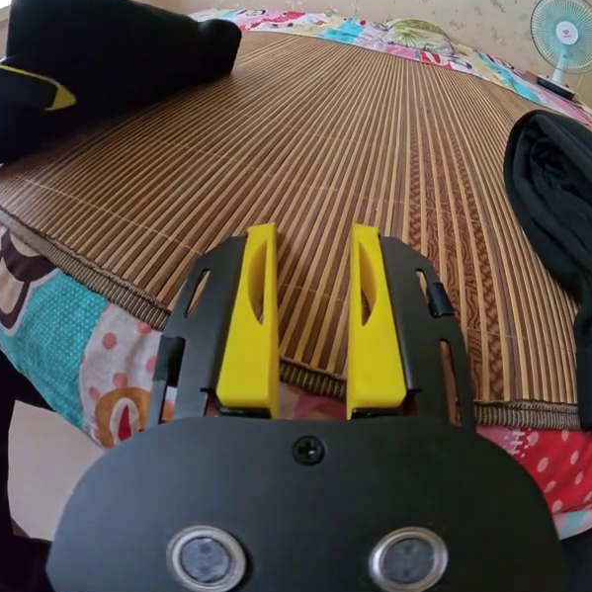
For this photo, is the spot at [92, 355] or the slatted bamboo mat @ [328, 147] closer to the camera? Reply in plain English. The spot at [92, 355], by the look of it.
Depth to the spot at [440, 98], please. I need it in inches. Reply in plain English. It's roughly 14.8 inches from the lens.
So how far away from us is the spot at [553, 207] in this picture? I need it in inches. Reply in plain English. Close to 6.8 inches.
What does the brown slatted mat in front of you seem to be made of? Bamboo or wood strips
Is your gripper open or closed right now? Open
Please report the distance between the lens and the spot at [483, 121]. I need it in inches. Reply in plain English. Close to 13.2 inches.
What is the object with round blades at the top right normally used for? Blowing air to cool people
